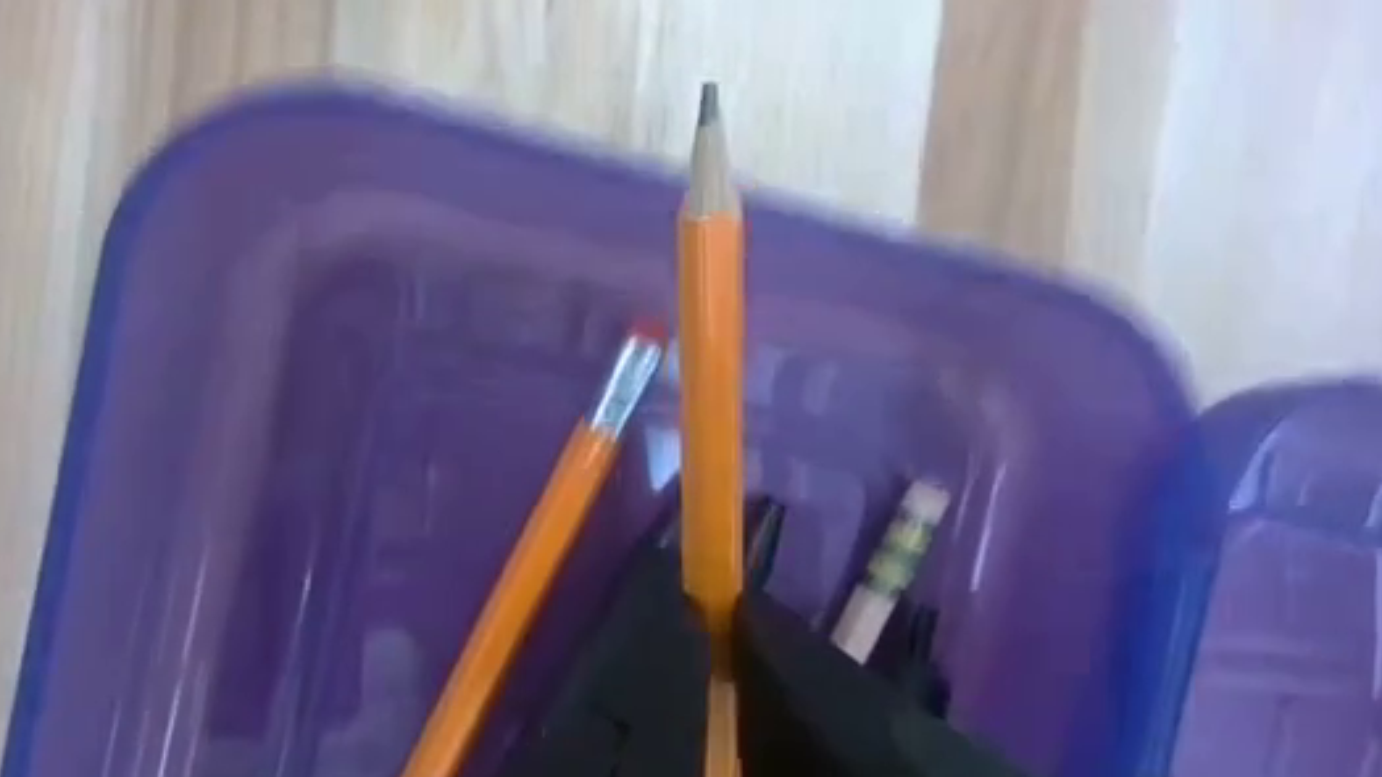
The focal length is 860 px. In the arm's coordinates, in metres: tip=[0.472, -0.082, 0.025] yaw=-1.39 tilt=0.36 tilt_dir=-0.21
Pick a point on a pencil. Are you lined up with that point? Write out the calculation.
Pencil: at (588, 451)
Where the gripper would land: (665, 586)
Error right in the picture ≈ -0.013 m
Error up in the picture ≈ 0.022 m
Picture right, in the arm's axes = (cos(yaw), sin(yaw)) = (cos(-1.39), sin(-1.39)) = (0.180, -0.984)
Picture up, in the arm's axes = (-sin(yaw), cos(yaw)) = (0.984, 0.180)
Move = error right × picture right + error up × picture up = -0.013 × (0.180, -0.984) + 0.022 × (0.984, 0.180) = (0.019, 0.017) m
Target = tip + move = (0.472, -0.082) + (0.019, 0.017) = (0.491, -0.065) m
Length of the move = √(0.019² + 0.017²) = 0.025 m
Lined up (within 0.02 m)? 0.025 ≥ 0.02, so no
